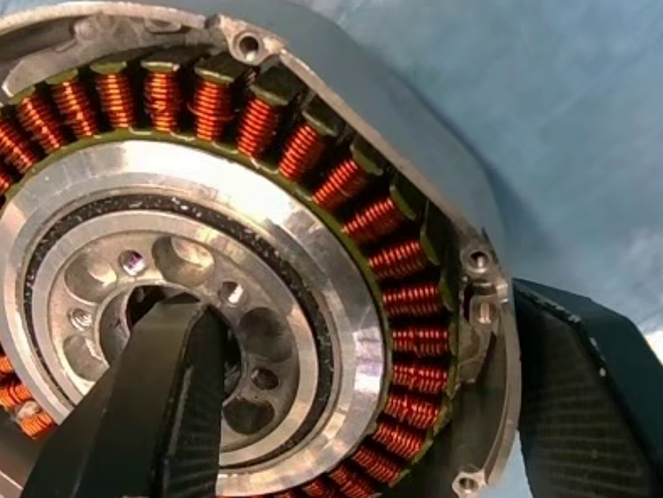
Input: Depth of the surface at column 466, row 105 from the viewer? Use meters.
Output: 0.105 meters, roughly.
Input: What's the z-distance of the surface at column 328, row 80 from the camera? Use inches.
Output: Around 3.2 inches.
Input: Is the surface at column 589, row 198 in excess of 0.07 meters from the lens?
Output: Yes.
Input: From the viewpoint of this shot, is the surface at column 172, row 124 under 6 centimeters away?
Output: No.
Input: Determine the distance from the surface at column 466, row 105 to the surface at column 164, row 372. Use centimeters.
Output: Just about 6.1 centimeters.
